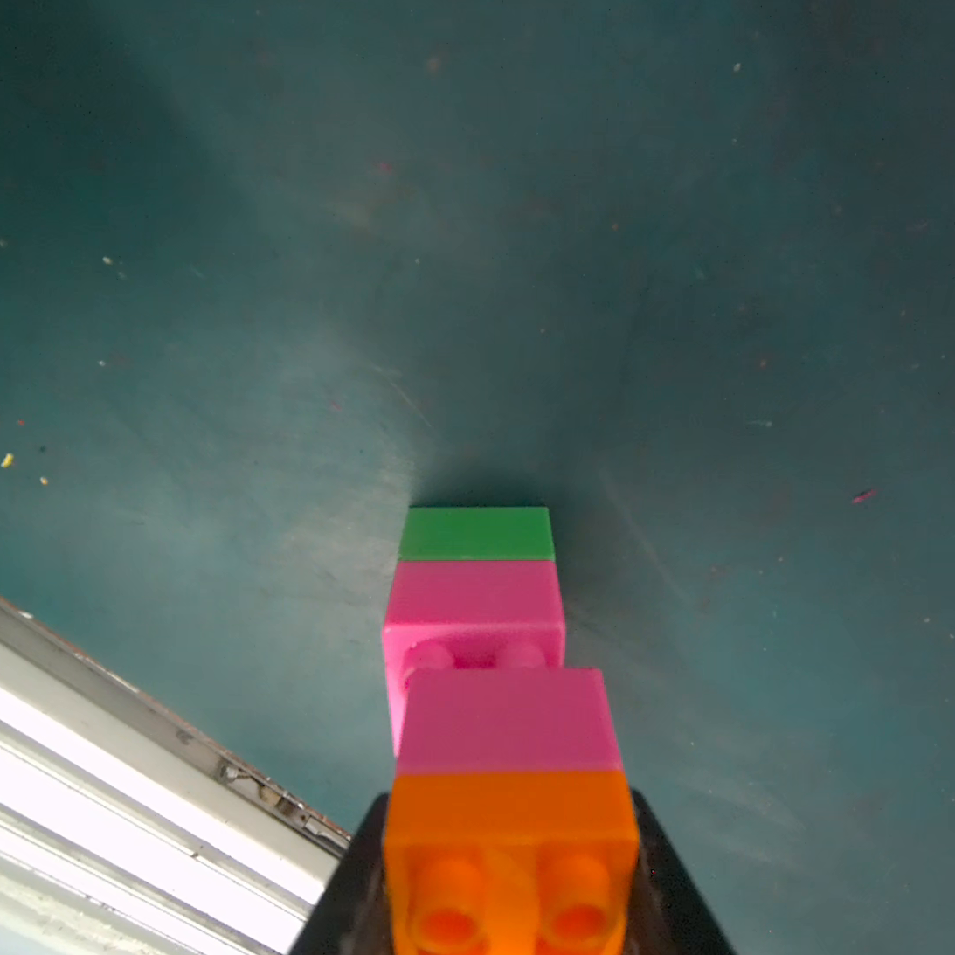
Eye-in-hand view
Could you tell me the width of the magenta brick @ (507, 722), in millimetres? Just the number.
15
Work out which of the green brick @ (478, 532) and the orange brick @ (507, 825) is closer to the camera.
orange brick
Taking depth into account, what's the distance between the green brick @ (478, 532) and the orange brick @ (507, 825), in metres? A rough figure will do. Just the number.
0.06
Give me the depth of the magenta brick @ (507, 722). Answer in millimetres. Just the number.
82
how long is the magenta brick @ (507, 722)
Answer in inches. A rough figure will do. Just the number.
1
